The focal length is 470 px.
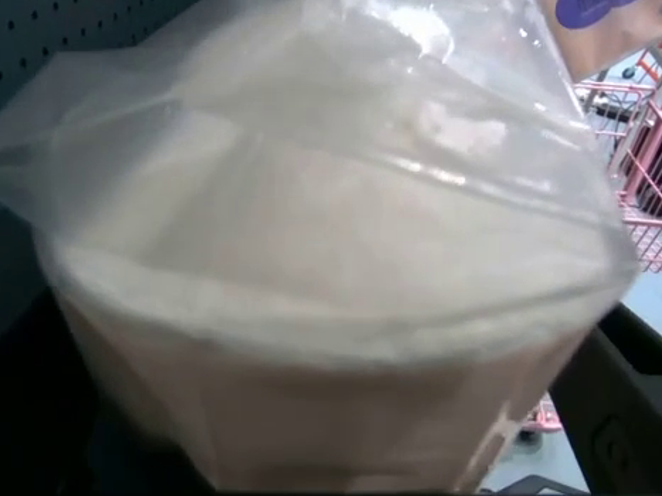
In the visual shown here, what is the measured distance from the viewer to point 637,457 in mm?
79

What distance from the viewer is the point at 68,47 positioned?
354mm

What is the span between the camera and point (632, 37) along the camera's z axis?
53.4 centimetres

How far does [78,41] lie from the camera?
0.36 m

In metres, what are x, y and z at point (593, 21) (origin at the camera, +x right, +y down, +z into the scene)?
(0.284, -0.247, 0.538)

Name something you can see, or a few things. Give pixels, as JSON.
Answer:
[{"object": "pink cart", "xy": [637, 148]}, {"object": "plastic-wrapped pack", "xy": [326, 247]}]

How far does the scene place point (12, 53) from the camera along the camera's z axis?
299mm

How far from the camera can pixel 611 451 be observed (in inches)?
3.34

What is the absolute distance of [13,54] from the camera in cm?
30.1

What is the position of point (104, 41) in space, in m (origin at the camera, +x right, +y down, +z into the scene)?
(-0.203, -0.184, 0.395)

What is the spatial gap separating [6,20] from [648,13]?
0.61 meters

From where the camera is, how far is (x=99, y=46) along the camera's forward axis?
0.39m
